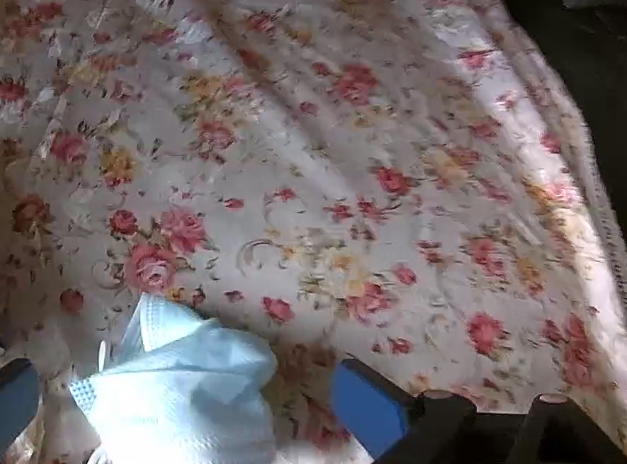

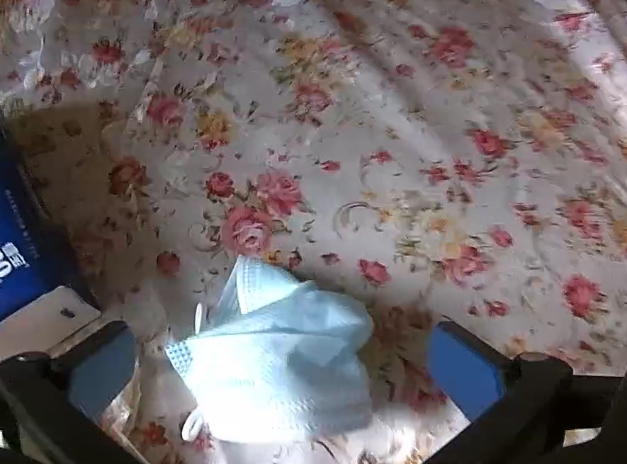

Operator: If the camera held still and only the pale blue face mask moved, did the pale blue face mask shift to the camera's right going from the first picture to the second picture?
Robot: yes
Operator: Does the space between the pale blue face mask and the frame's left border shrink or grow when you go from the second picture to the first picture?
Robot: shrink
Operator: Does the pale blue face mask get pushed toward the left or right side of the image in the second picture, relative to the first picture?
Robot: right
